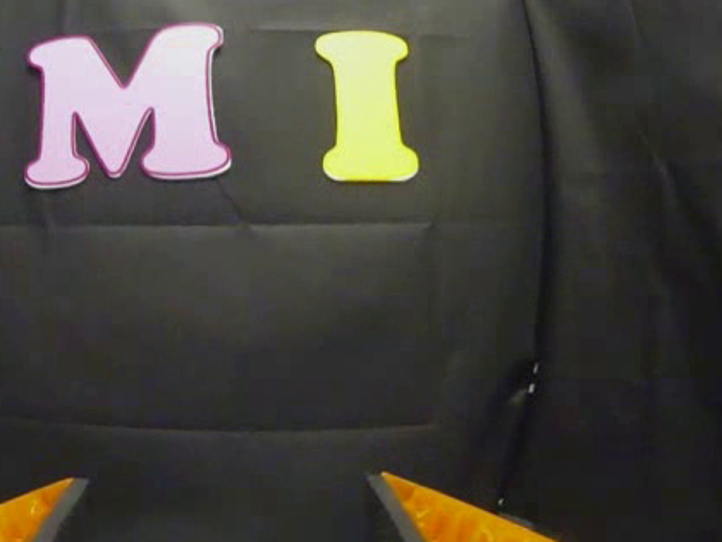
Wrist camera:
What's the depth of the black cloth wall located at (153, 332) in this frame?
Close to 0.894 m.
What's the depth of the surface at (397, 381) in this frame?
Close to 0.993 m.
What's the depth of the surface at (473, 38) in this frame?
Close to 0.996 m.
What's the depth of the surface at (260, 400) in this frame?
Close to 0.942 m.
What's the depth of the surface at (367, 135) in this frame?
Close to 0.951 m.
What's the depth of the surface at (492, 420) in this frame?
Close to 1.056 m.
